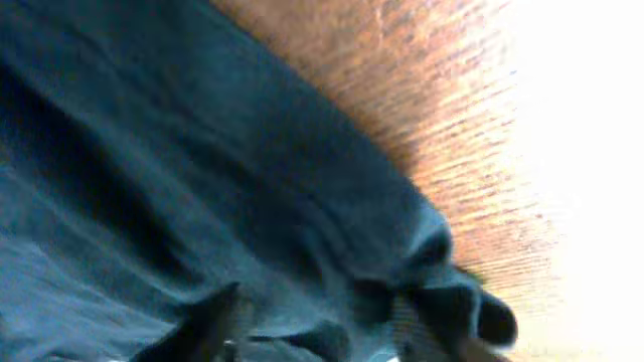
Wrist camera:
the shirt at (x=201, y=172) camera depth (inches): 2.9
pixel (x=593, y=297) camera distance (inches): 3.2
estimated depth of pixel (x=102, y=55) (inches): 2.4
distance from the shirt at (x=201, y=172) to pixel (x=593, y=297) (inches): 4.0
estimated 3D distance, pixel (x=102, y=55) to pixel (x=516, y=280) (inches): 4.2
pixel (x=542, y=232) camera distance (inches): 2.8
